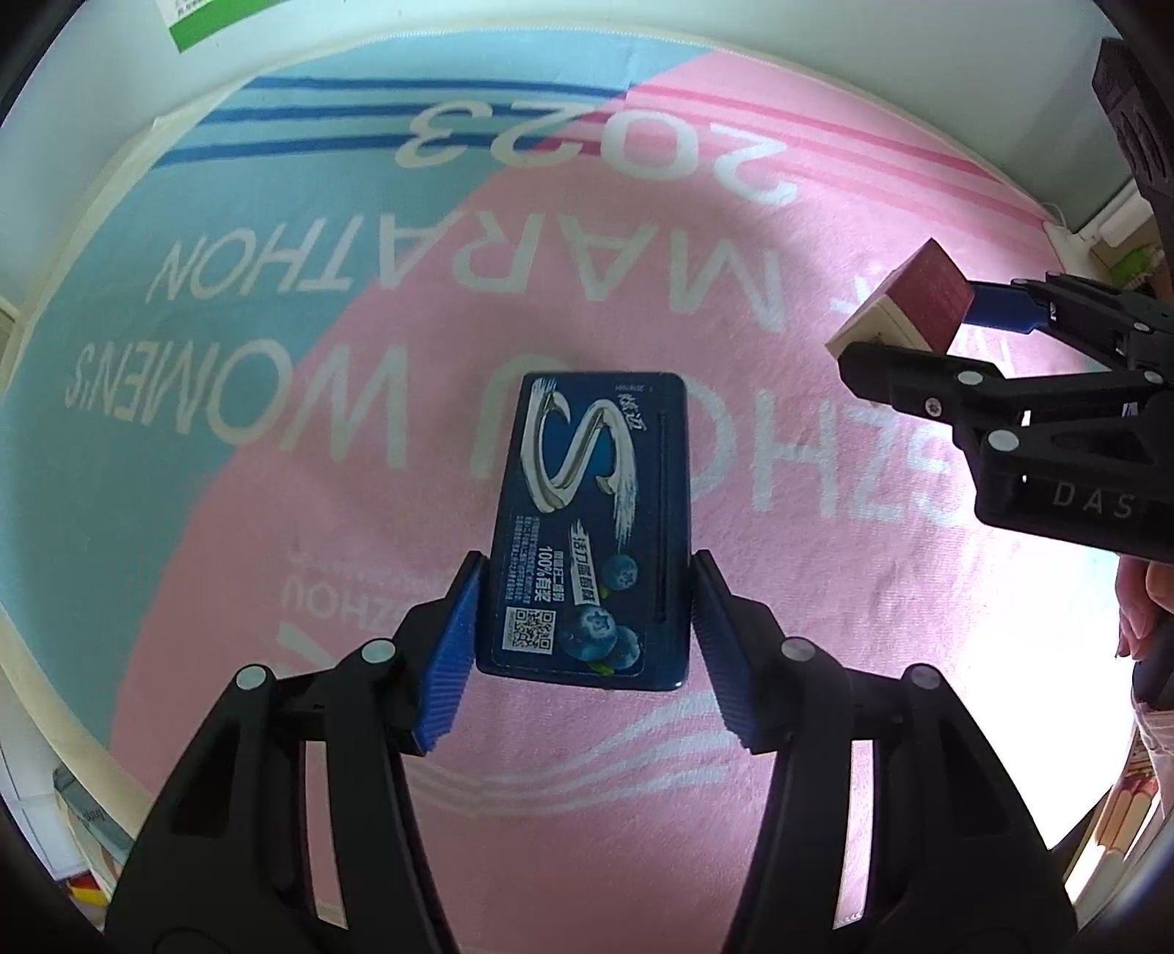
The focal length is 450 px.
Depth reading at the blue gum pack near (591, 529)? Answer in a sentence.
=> The blue gum pack near (591, 529) sits about 0.11m away.
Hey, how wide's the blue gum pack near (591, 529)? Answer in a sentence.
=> It measures about 0.05m.
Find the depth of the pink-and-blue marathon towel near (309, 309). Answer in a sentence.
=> It's roughly 0.16m from the lens.
